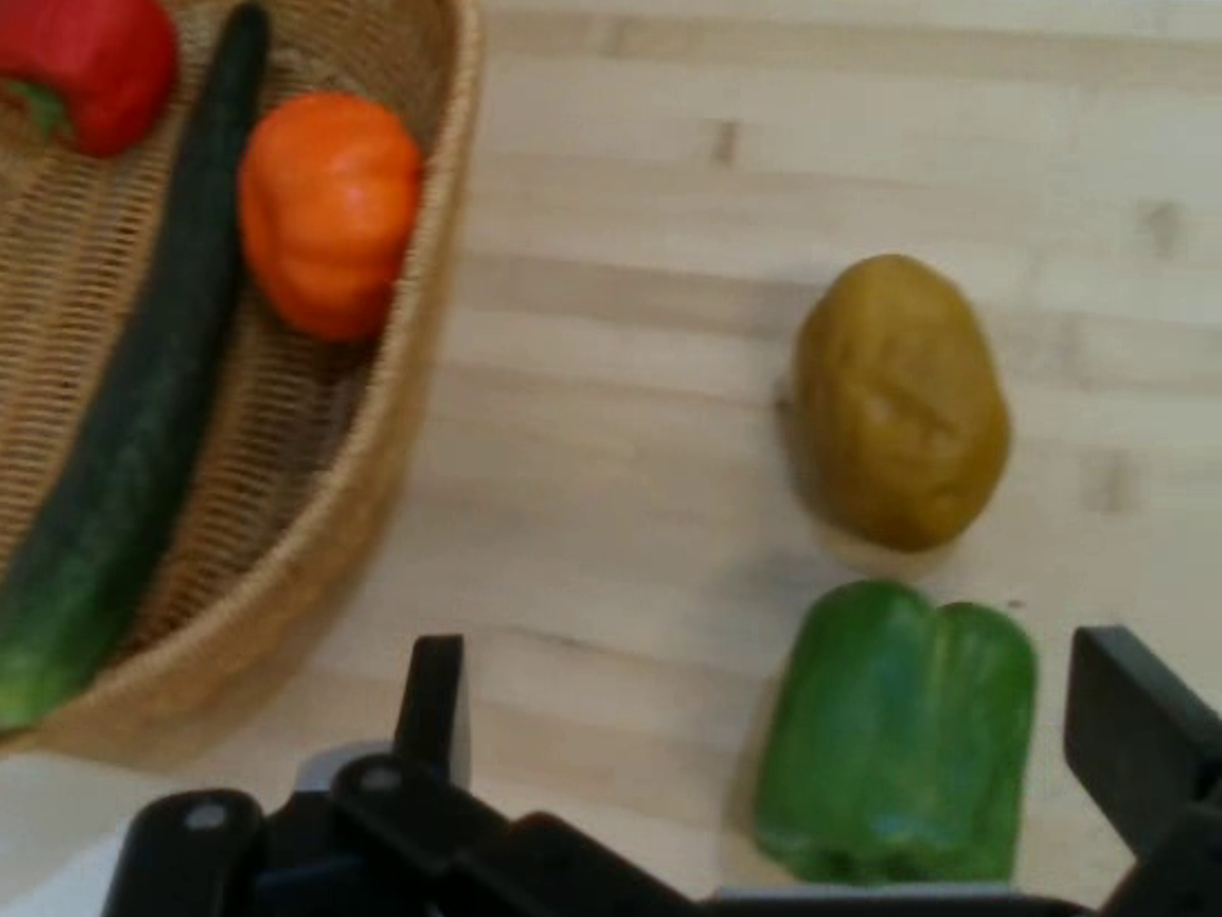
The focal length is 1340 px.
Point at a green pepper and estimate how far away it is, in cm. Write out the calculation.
Pixel: (899, 737)
Edge pixels: (769, 720), (1028, 756)
Span in pixels = sqrt((1028 - 769)**2 + (756 - 720)**2) = 261 px
Real span ~ 6.6 cm
Distance = focal length * real span / span in pixels = 1340 * 6.6 / 261 = 33.9 cm
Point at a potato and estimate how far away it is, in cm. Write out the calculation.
Pixel: (899, 402)
Edge pixels: (850, 266), (939, 544)
Span in pixels = sqrt((939 - 850)**2 + (544 - 266)**2) = 292 px
Real span ~ 8.9 cm
Distance = focal length * real span / span in pixels = 1340 * 8.9 / 292 = 40.8 cm
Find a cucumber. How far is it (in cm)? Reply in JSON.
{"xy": [132, 442], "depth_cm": 40.9}
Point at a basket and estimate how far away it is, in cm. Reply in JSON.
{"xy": [400, 418], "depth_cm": 42.7}
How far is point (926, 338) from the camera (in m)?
0.397
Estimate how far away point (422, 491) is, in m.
0.473
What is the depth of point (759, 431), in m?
0.456
